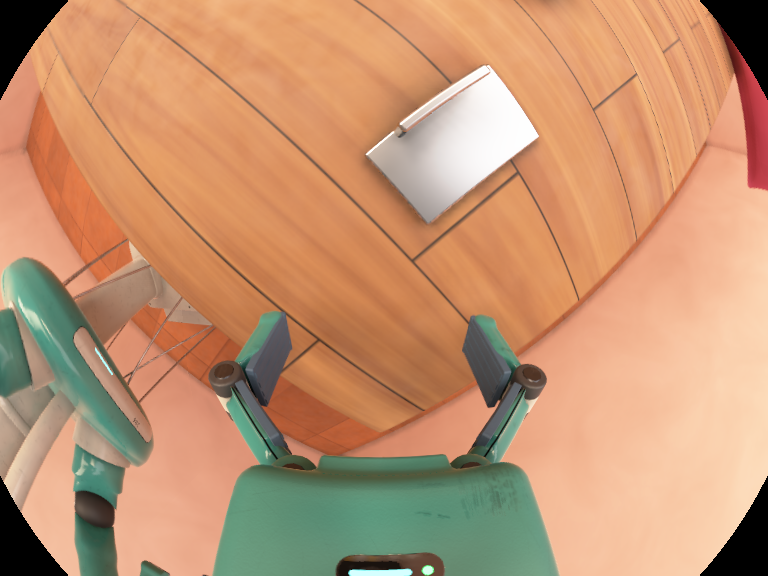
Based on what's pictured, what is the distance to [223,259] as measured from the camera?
15.3 centimetres

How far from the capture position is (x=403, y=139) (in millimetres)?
121

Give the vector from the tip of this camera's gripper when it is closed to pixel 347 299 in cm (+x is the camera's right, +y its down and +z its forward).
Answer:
(-2.1, -1.6, 3.7)

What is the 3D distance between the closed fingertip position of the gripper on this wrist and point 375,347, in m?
0.061

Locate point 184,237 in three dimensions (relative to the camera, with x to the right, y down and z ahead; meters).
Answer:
(-0.142, -0.036, 0.143)

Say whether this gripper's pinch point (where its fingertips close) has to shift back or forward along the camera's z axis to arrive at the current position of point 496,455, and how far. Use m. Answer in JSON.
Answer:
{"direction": "back", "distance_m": 0.069}

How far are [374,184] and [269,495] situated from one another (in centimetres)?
14.4

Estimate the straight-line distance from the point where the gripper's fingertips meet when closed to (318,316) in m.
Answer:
0.060

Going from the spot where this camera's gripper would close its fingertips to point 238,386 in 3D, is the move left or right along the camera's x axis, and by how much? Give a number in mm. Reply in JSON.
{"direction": "left", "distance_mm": 50}

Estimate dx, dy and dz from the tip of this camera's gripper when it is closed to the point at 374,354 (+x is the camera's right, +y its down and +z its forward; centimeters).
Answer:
(-0.4, 2.8, 6.0)

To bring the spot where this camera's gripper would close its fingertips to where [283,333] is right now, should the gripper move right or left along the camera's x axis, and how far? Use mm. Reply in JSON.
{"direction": "left", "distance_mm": 48}

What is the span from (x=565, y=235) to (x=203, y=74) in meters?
0.272

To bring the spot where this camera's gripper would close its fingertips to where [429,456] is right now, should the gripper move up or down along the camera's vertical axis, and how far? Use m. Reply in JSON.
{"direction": "down", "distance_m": 0.018}

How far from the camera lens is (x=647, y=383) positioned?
1.881 feet

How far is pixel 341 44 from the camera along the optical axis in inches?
3.80

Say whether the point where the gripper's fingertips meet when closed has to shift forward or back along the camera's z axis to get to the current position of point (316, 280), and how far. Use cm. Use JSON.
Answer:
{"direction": "forward", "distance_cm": 2.9}

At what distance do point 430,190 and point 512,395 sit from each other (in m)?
0.110

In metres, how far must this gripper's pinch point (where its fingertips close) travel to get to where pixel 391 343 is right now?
0.059

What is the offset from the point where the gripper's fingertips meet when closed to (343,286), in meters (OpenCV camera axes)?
(-0.023, -0.025, 0.032)

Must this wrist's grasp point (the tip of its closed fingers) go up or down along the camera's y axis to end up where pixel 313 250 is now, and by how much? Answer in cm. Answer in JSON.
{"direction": "up", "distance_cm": 4.7}
